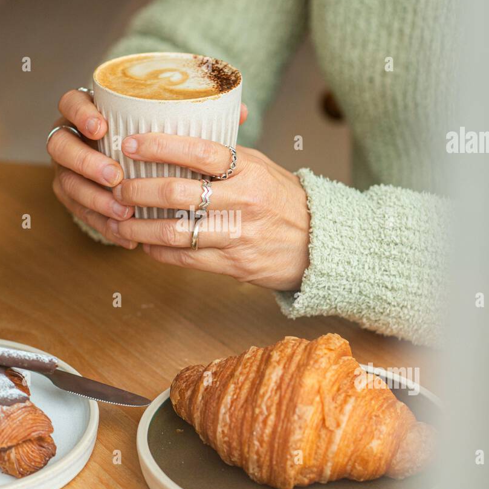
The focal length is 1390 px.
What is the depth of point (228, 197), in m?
0.904
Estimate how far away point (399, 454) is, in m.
0.762
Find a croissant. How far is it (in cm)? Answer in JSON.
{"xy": [301, 415], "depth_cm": 75.3}
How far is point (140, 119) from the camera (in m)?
0.857
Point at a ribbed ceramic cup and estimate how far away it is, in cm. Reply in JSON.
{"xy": [164, 121], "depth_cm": 85.3}
